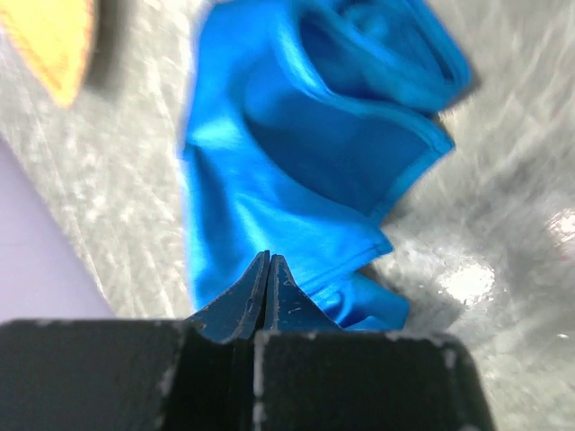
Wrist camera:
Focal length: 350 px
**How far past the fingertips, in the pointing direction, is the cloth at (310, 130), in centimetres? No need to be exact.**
Approximately 5 cm

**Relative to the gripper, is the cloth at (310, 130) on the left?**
No

